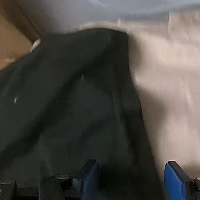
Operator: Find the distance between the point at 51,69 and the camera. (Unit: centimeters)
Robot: Roughly 20.8 centimeters.
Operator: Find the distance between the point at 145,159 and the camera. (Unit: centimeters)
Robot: Roughly 16.8 centimeters.
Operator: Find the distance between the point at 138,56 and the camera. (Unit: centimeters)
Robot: Roughly 20.8 centimeters.
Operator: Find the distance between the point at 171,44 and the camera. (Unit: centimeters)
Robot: Roughly 20.5 centimeters.
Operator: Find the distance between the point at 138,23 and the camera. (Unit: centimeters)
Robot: Roughly 22.5 centimeters.
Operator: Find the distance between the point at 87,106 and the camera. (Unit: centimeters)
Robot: Roughly 19.0 centimeters.
